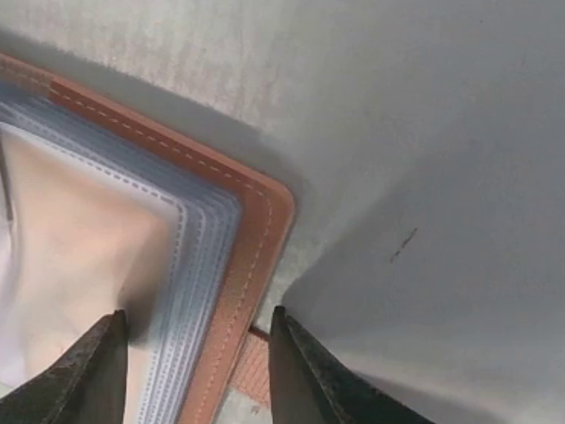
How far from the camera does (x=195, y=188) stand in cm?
13.2

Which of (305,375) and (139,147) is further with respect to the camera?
(139,147)

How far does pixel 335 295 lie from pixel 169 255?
0.036 meters

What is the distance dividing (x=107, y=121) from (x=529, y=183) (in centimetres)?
8.2

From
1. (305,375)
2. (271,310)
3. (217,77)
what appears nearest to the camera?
(305,375)

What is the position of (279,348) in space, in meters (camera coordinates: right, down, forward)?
(-0.001, 0.028, 0.133)

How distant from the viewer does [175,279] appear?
0.137 metres

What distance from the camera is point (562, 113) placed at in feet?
0.352

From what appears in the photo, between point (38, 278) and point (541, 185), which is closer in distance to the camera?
point (541, 185)

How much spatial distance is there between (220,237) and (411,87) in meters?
0.047

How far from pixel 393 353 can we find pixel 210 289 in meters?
0.042

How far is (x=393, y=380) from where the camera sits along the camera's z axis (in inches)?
5.80

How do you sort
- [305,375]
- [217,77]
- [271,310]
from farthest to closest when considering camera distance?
[271,310] → [217,77] → [305,375]

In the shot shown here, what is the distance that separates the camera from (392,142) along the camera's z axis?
0.120 meters

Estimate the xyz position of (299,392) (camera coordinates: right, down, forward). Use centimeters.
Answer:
(0.2, 2.9, 10.4)

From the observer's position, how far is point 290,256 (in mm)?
141

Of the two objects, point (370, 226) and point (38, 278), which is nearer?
point (370, 226)

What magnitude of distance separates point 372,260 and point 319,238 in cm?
1.1

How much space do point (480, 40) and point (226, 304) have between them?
0.077 meters

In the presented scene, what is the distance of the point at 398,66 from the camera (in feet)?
0.369

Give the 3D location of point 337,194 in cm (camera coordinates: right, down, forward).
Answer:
(1.0, -0.3, 12.9)

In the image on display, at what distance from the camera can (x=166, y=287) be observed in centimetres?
13.9

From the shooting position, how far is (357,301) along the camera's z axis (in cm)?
14.0
